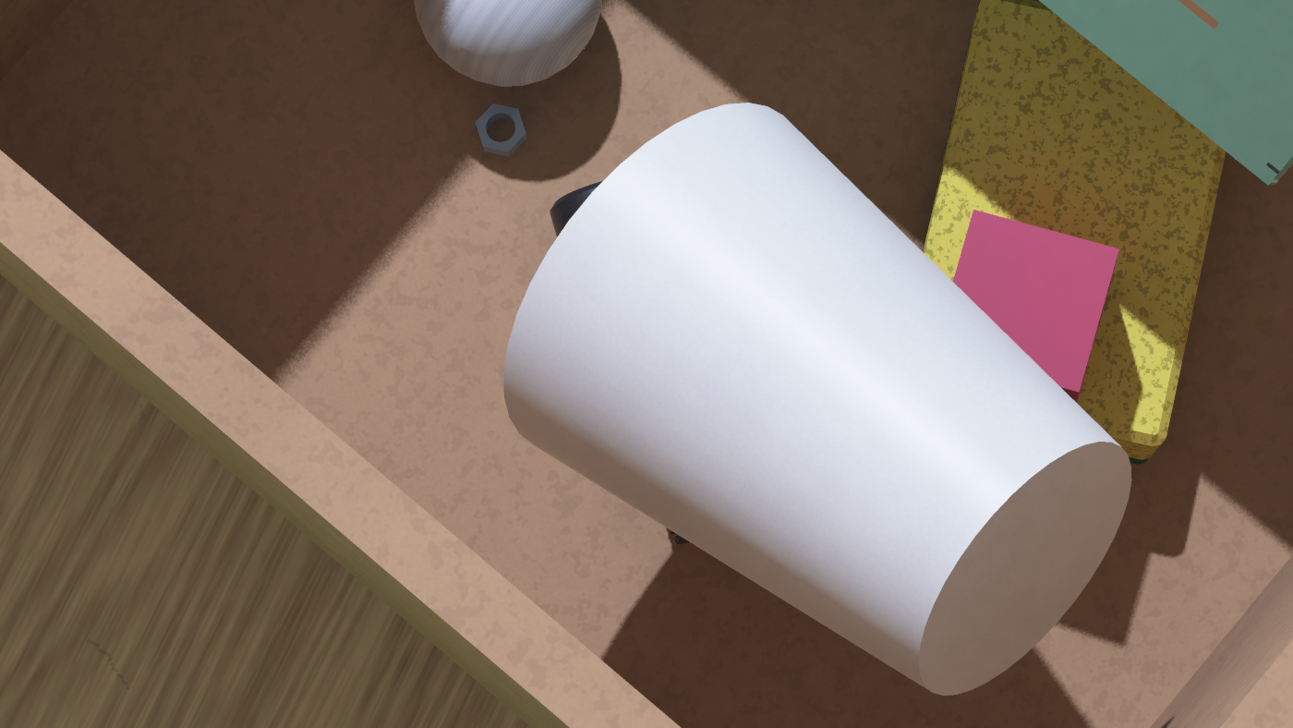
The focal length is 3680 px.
nearer the camera? the cup @ (813, 402) or the nut @ (494, 115) the cup
Is the point at (1133, 463) less than 60 in out from the lens? (Y/N) Y
Estimate the distance between the camera and the block @ (1039, 290). In inches, please. 28.4 in
Is the point at (996, 721) more distant from the camera than 20 in? (Y/N) Y
From this vantage point, how far off is the point at (463, 73), in inches? 30.4 in
What depth would a depth sensor at the camera report for the point at (919, 240), in inches? 30.9 in
